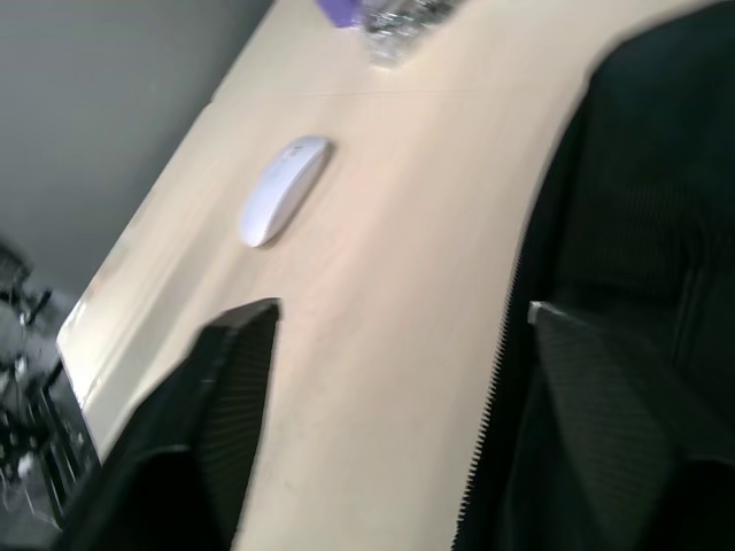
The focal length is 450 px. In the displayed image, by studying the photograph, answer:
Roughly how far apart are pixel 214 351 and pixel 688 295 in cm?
13.3

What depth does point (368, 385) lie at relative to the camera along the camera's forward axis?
0.232 metres

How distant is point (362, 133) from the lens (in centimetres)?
36.0

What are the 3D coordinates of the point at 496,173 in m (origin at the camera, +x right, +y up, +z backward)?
(0.073, 0.055, -0.251)

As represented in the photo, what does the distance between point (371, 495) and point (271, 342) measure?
0.136m

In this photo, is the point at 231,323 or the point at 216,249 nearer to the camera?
the point at 231,323

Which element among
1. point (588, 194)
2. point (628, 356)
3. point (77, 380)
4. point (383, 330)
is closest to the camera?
point (628, 356)

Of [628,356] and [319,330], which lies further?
[319,330]

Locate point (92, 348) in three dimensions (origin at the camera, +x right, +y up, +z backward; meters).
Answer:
(-0.307, -0.084, -0.503)

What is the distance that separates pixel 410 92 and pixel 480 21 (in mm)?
75

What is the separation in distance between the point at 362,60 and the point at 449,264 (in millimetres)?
270

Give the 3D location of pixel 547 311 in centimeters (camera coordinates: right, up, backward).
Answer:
(4.0, -0.9, -10.0)

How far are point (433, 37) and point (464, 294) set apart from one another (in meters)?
0.251

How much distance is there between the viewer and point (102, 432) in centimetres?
39.6

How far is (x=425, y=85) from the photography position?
1.117 feet

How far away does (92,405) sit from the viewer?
1.417ft

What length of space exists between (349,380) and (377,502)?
0.063m

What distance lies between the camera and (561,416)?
0.086 metres

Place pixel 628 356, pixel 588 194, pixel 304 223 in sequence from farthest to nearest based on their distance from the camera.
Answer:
pixel 304 223 > pixel 588 194 > pixel 628 356

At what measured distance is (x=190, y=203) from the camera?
1.753ft

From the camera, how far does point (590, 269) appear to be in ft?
0.509

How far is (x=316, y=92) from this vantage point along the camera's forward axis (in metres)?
0.448

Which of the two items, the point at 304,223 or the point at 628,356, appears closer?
the point at 628,356
